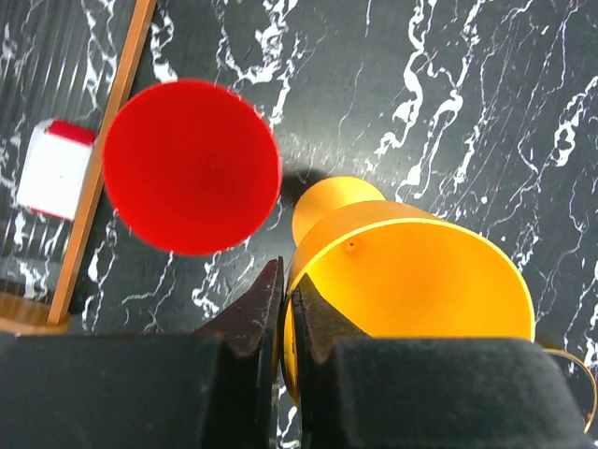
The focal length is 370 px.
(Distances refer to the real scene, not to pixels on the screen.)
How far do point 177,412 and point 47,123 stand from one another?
0.348m

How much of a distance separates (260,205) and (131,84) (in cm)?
20.2

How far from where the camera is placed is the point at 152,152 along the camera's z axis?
190 mm

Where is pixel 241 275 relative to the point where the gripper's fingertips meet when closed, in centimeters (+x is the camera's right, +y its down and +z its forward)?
(-4.8, 2.8, 20.9)

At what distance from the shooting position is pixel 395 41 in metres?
0.328

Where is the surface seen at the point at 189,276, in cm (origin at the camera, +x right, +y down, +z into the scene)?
(-9.9, 4.8, 35.3)

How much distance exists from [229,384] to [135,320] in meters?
0.352

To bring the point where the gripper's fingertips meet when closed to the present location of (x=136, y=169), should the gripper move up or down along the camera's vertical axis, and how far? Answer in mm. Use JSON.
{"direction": "up", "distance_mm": 48}

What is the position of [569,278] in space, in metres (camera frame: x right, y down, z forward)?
(0.305, 0.056, 0.398)

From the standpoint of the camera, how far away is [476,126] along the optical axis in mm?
352

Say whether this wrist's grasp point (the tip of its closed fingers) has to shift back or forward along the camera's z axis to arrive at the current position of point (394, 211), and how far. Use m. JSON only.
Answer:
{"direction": "back", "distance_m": 0.030}

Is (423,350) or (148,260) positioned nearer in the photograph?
(423,350)

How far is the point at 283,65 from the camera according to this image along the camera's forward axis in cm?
32.3

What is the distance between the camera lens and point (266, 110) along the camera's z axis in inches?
12.95

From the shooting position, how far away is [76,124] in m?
0.313

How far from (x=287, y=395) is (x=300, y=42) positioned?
351mm

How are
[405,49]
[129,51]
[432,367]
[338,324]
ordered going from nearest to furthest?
[432,367]
[338,324]
[129,51]
[405,49]

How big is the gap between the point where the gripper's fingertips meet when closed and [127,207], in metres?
0.088

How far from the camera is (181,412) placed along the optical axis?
0.098ft

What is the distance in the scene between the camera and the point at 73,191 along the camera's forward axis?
30.6 cm

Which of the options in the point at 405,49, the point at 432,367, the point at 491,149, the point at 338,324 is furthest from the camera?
the point at 491,149

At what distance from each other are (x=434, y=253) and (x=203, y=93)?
0.424 ft

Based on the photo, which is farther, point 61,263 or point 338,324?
point 61,263

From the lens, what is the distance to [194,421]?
0.104 ft

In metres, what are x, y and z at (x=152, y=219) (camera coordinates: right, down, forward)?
(-0.070, -0.004, 0.184)

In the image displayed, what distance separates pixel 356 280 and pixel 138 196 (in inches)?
4.70

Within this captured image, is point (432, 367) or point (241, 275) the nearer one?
point (432, 367)
